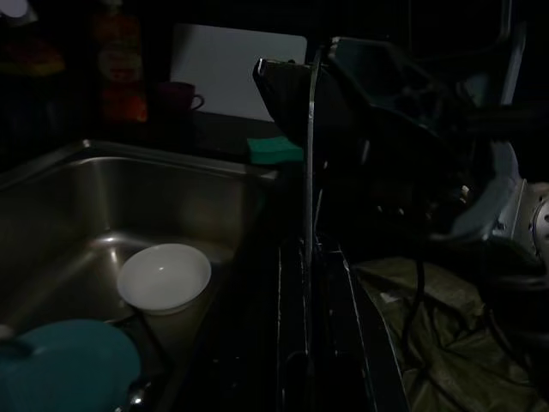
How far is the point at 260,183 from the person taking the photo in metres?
0.568

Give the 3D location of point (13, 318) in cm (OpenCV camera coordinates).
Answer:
(-35.8, 15.6, 47.1)

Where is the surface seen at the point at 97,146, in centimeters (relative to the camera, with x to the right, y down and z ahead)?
(-30.2, -9.7, 58.7)

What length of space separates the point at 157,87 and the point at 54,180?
297mm

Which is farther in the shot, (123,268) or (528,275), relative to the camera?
(123,268)

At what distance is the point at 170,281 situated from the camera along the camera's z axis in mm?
559

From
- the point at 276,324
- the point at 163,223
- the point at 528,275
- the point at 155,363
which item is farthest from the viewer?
the point at 163,223

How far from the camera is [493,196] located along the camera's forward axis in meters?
0.146

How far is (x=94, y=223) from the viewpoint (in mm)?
604

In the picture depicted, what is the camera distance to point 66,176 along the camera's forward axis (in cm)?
54.0

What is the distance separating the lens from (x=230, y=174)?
0.569 meters

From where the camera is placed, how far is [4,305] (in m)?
0.468

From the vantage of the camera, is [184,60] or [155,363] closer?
[155,363]

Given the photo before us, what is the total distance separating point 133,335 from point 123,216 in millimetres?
224

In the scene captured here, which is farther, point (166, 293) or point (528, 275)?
point (166, 293)

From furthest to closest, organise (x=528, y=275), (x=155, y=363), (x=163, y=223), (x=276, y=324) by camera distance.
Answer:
(x=163, y=223) → (x=155, y=363) → (x=528, y=275) → (x=276, y=324)

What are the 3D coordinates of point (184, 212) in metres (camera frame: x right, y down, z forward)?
(-0.159, 0.015, 0.606)

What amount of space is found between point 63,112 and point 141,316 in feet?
1.199

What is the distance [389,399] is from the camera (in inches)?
2.38

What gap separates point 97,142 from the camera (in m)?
0.594

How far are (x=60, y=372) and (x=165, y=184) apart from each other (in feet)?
0.985

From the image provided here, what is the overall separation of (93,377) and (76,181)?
30.2 centimetres

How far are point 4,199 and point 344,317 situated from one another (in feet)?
1.748
